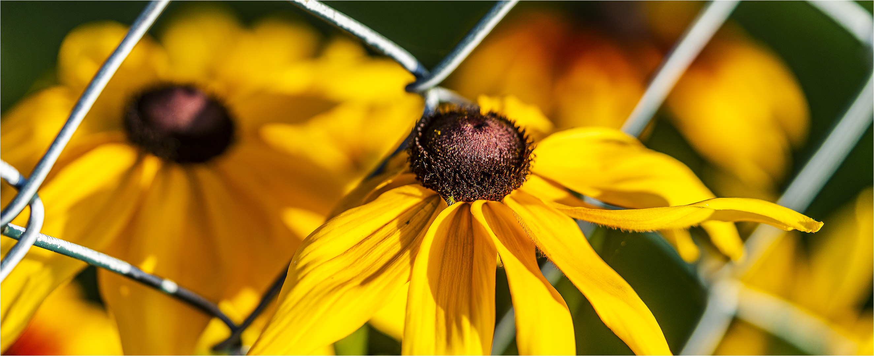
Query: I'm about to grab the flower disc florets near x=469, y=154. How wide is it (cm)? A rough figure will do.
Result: Best guess: 2 cm.
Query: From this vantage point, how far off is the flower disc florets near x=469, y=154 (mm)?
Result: Looks like 118 mm.
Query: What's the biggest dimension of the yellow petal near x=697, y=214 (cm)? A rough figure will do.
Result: Roughly 3 cm.
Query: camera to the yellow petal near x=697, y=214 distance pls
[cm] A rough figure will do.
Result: It's roughly 10 cm from the lens.
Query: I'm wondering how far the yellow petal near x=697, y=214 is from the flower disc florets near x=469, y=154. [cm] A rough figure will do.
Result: About 4 cm.
